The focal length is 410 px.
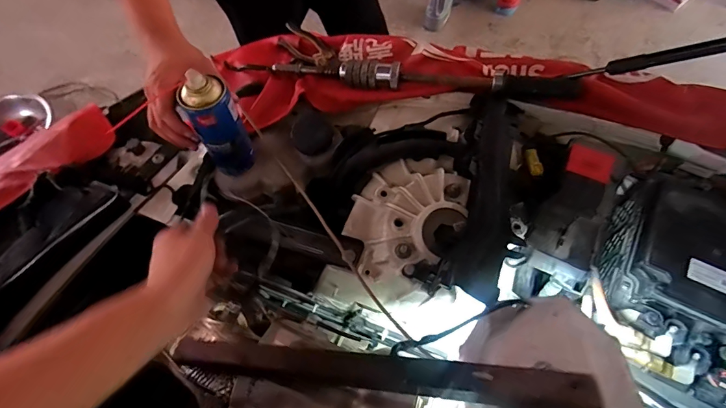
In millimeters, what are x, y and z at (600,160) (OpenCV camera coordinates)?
(319, -58, 551)

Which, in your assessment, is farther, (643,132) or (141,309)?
(643,132)

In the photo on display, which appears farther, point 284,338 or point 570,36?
point 570,36

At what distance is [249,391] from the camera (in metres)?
0.450

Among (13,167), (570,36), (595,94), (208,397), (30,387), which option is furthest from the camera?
(570,36)

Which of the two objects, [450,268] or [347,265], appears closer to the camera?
[450,268]

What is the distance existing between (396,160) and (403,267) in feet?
0.599

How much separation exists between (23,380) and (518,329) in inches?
16.88

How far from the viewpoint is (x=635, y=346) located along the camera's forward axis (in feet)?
1.737

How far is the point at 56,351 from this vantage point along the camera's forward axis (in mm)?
286

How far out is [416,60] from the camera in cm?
72.9

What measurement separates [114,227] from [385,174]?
0.442m

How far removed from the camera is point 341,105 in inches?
28.47

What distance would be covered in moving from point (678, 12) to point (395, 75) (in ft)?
7.554

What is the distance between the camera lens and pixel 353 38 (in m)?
0.771

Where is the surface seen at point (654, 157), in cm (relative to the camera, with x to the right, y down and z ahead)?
(45.2, -7.2, 63.6)

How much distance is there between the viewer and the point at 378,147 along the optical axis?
628 millimetres

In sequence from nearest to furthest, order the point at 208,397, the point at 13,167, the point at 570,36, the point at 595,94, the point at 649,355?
the point at 208,397
the point at 649,355
the point at 595,94
the point at 13,167
the point at 570,36

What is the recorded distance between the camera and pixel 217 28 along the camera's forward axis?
2.465 m

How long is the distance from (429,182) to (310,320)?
0.814ft

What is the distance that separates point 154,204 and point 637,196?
2.592ft

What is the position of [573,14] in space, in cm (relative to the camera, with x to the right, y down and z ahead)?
(114.8, -103.1, 223.1)

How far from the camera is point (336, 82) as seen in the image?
724 millimetres
